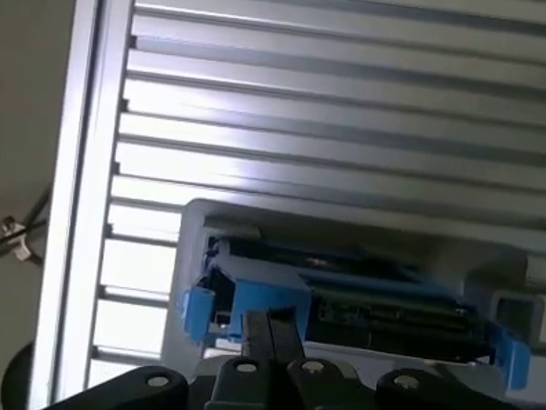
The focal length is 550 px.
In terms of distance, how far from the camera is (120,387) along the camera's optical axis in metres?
0.106

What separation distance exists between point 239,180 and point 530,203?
0.182m

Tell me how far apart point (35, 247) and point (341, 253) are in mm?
959

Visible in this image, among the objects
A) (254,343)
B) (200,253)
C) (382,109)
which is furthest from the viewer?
(382,109)

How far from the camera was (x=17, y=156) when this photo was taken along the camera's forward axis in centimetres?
110.3

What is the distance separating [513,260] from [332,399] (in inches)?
11.16

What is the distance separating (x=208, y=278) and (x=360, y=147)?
171 millimetres

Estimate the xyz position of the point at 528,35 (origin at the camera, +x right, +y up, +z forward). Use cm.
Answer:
(15.8, 10.5, 34.4)

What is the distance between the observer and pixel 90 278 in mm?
340

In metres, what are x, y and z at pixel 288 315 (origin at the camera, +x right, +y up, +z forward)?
(0.004, -0.032, 0.161)

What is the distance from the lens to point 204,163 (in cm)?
33.9

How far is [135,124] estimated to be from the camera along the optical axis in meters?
0.334

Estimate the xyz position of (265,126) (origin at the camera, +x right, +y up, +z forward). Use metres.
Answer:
(-0.005, 0.049, 0.339)

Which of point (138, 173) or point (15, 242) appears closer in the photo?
point (138, 173)

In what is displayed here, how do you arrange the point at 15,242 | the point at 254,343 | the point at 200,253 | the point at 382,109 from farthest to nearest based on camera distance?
the point at 15,242 > the point at 382,109 > the point at 200,253 > the point at 254,343

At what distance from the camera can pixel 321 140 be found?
1.121 ft

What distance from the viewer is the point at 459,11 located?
0.339 meters

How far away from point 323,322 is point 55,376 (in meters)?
0.227

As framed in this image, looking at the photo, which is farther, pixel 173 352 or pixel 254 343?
pixel 173 352

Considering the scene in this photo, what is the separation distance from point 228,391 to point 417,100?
10.76 inches

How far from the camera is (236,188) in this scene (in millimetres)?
341

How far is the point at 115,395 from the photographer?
0.337 ft

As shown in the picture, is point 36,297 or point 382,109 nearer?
point 382,109
